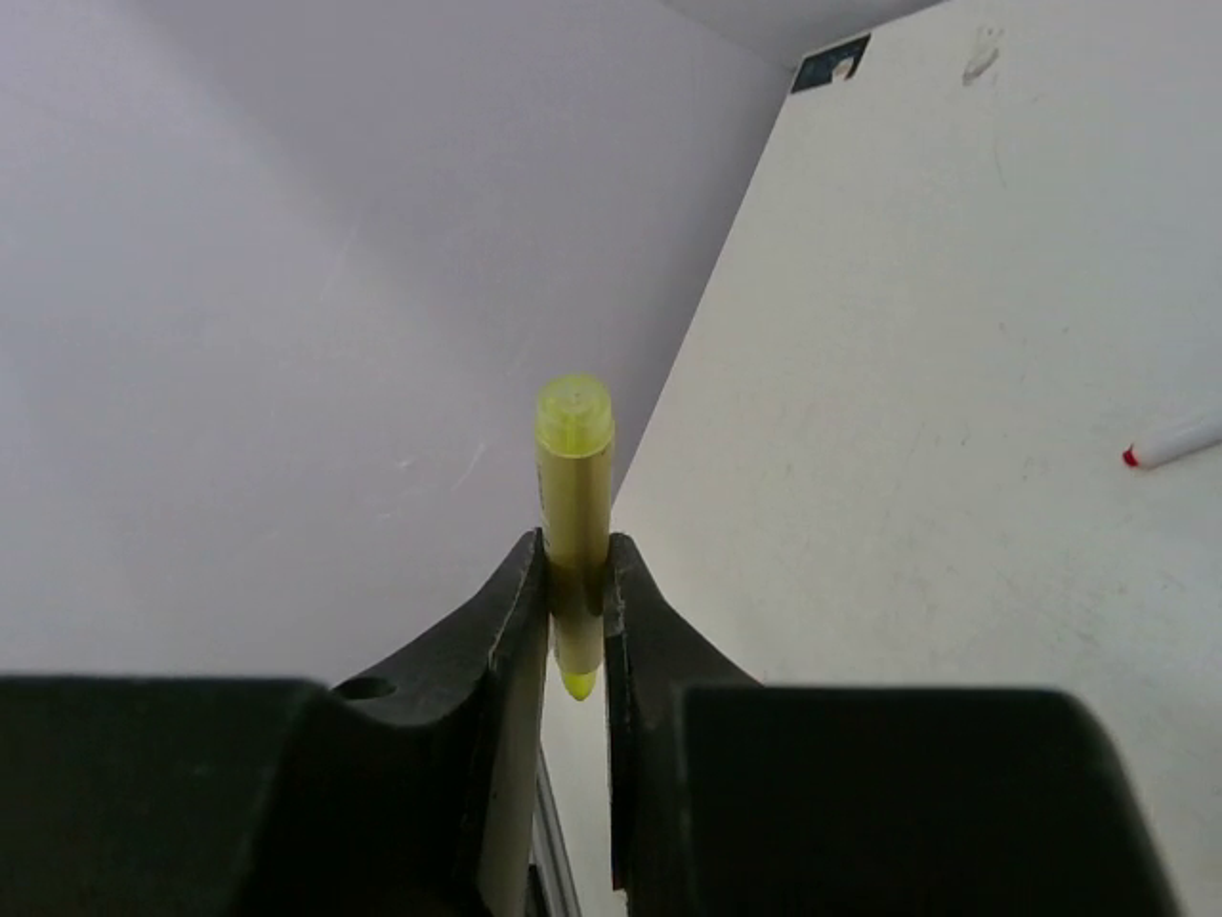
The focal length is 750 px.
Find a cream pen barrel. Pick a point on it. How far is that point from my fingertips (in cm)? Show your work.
Where the fingertips would meet: pixel (579, 553), depth ~ 14.9 cm
Cream pen barrel: pixel (575, 421), depth ~ 11.4 cm
Forward = object depth - fingertip depth = 11.4 - 14.9 = -3.5 cm
Right of the fingertips ~ 0.1 cm
Down from the fingertips ~ -2.4 cm
Straight-line distance = sqrt(forward**2 + right**2 + down**2) = sqrt((-3.5)**2 + 0.1**2 + (-2.4)**2) = 4.2 cm
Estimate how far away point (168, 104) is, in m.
0.616
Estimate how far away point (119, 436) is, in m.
0.683
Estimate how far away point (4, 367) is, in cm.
64.1
